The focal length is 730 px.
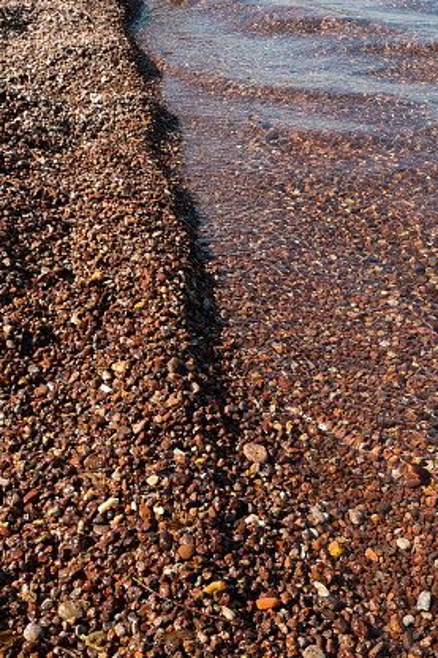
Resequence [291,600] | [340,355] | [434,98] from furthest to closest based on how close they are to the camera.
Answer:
1. [434,98]
2. [340,355]
3. [291,600]

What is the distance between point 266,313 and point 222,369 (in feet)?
1.93

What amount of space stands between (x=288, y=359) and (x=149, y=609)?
161cm

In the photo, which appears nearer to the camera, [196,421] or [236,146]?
[196,421]

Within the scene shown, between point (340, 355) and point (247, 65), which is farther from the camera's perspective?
point (247, 65)

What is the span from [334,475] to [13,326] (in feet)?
5.97

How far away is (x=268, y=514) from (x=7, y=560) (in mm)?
1006

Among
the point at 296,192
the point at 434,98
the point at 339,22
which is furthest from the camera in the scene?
the point at 339,22

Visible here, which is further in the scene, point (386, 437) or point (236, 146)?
point (236, 146)

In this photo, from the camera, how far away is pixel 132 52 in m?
7.62

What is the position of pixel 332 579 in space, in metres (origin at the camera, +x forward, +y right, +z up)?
(2.75, 0.44, -0.95)

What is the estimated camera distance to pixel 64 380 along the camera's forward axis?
3609 mm

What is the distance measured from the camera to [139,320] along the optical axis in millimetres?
3906

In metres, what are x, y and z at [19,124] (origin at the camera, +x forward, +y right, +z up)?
(5.75, -1.51, 1.57)

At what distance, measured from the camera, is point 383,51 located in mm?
7923

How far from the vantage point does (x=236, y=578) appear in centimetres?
271

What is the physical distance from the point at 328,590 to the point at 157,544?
2.20 ft

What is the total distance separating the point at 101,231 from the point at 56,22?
4.42 m

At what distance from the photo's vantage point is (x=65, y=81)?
21.7 ft

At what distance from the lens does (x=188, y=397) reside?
3446mm

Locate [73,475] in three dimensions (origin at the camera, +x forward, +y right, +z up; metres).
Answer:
(3.13, -0.60, -0.61)

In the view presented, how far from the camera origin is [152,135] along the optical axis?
238 inches

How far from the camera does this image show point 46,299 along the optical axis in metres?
4.06
